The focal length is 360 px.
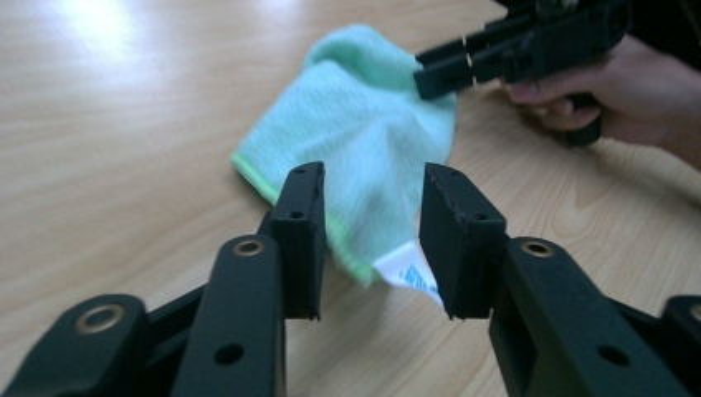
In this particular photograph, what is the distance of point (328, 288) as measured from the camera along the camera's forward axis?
0.172 metres

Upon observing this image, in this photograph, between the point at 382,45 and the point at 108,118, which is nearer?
the point at 108,118

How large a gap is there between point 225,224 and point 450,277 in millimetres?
129

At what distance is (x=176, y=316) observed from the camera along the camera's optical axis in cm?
6.7

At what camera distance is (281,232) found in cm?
8.0

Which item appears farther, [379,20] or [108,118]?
[379,20]

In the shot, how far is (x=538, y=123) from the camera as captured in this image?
1.045 ft

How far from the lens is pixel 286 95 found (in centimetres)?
21.8

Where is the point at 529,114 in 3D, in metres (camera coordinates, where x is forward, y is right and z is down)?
(0.324, 0.163, -0.076)

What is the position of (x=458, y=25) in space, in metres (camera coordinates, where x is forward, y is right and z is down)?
(0.420, 0.127, -0.204)

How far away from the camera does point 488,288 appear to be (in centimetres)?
8.2

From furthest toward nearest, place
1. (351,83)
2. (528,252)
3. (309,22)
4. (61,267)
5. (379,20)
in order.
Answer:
(379,20)
(309,22)
(351,83)
(61,267)
(528,252)

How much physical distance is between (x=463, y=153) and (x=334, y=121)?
0.107 meters

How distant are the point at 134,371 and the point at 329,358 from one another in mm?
109

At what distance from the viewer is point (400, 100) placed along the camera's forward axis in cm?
25.9

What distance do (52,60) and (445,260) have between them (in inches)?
10.70

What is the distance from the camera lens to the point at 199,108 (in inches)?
9.02

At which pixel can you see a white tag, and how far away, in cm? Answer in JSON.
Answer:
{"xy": [405, 272], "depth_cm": 16.6}
